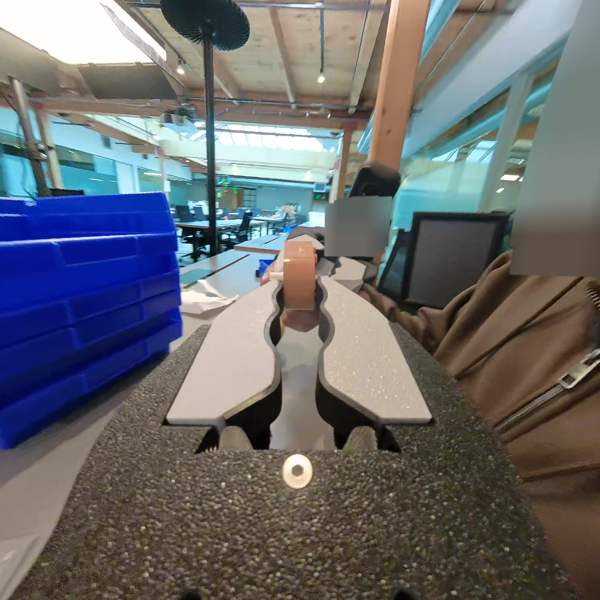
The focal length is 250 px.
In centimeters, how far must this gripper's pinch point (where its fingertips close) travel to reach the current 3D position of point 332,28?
492.4

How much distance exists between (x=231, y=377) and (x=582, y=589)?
0.205m

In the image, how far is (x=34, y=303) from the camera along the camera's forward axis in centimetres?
20.6

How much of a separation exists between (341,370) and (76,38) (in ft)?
2.765

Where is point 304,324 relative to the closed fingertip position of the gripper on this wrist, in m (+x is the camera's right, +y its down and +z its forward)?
(0.005, 0.037, 0.140)

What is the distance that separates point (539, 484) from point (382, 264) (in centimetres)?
172.2

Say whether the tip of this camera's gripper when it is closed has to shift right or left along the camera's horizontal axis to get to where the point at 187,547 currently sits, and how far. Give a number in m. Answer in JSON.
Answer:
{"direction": "left", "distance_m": 0.017}

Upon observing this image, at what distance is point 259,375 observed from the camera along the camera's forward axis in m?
0.075

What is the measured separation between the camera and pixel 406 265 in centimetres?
84.7

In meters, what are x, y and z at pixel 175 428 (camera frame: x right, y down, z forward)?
(-0.030, 0.031, 0.062)

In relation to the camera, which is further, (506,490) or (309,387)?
(309,387)

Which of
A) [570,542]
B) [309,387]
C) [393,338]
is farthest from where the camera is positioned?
[309,387]

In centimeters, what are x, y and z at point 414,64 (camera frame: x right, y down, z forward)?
(62.2, -128.2, 137.0)

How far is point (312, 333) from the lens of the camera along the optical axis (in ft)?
1.598

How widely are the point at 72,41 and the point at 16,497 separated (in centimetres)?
80.3

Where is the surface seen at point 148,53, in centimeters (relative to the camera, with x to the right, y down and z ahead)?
(-28.9, -47.1, 48.1)

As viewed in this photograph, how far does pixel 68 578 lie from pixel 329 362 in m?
0.064

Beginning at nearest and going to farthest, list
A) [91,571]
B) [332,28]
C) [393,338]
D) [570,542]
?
[91,571] → [393,338] → [570,542] → [332,28]

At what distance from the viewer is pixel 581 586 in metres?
0.124

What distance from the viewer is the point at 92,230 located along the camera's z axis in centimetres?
36.9

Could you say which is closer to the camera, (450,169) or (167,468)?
(167,468)

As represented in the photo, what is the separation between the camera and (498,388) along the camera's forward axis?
0.220 metres

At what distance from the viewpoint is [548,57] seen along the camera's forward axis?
6.509 ft

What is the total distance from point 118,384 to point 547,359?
43.5cm

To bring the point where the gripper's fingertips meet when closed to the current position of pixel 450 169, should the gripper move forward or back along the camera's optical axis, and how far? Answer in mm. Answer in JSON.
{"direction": "forward", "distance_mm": 3336}

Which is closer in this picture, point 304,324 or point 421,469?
point 421,469

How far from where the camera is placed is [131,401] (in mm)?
67
